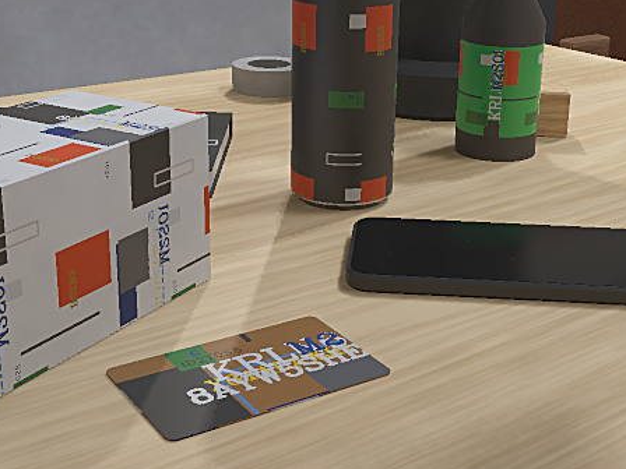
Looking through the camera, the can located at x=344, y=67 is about 19.7 inches away.
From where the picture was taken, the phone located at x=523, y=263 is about 17.6 inches away.
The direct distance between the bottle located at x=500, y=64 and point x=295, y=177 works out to 5.7 inches.
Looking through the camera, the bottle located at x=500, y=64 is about 23.3 inches away.
